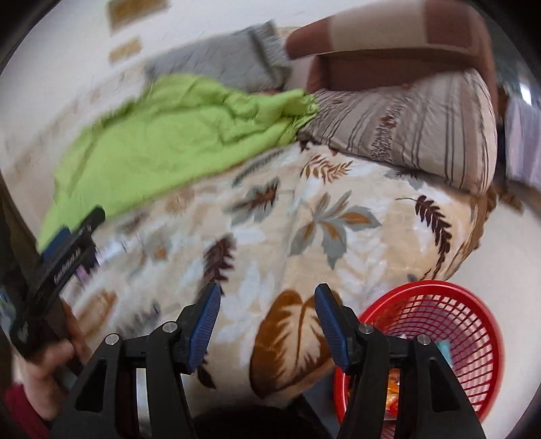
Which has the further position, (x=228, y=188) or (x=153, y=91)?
(x=153, y=91)

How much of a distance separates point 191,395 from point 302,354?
0.441 feet

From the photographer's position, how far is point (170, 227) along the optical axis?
0.415 metres

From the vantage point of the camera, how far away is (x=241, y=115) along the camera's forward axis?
24.70 inches

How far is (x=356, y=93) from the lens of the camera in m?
0.561

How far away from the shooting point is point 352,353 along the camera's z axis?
0.064 m

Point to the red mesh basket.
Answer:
[450,324]

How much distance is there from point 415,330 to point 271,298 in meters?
0.206

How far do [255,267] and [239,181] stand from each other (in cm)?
30.3

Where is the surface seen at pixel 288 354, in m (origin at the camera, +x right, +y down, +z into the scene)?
(0.023, 0.128, 0.192)

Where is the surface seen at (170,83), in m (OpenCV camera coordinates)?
(-0.391, -0.607, 0.609)

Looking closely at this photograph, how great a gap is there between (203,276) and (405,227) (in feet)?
1.005

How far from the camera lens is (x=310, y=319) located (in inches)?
8.28

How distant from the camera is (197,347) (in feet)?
0.232

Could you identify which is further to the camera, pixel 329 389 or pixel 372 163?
pixel 372 163

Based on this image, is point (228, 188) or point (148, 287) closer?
point (148, 287)

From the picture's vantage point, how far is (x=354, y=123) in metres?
0.476

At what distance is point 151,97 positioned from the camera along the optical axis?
64.3cm
